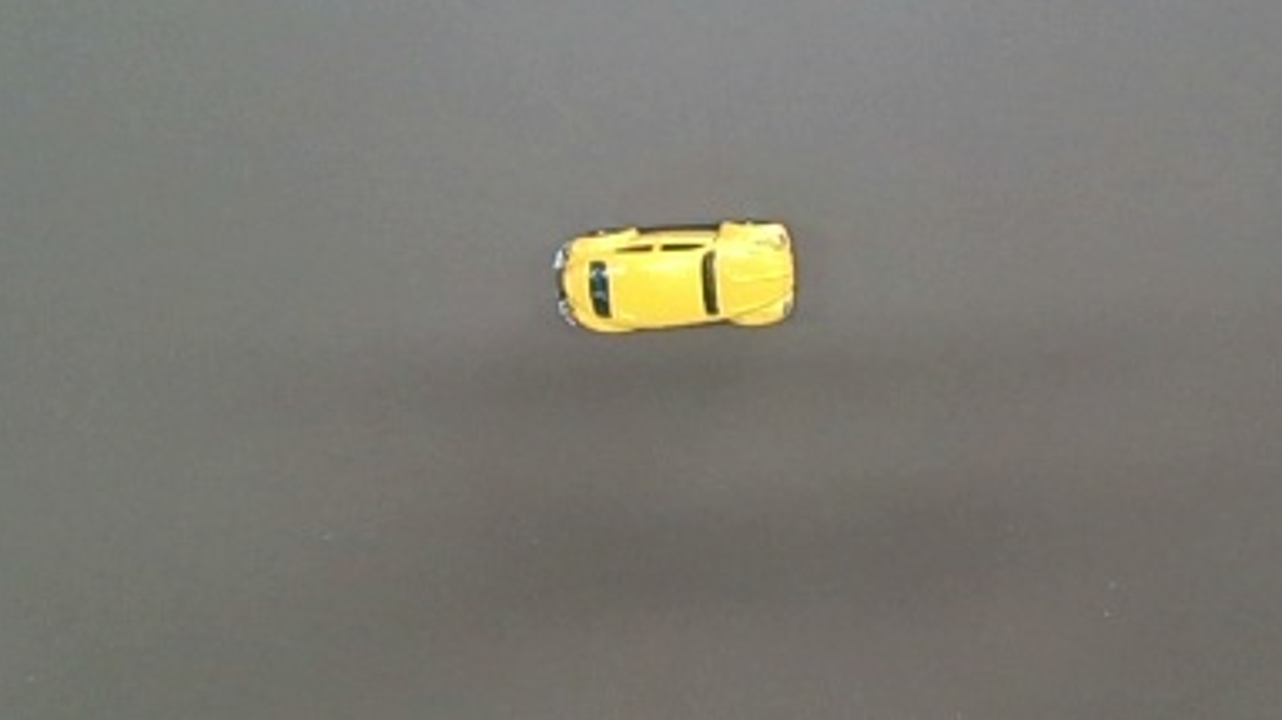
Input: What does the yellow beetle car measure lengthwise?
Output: approximately 109mm
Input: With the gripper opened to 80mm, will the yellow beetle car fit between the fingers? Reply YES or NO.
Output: YES
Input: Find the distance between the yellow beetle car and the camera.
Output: approximately 585mm
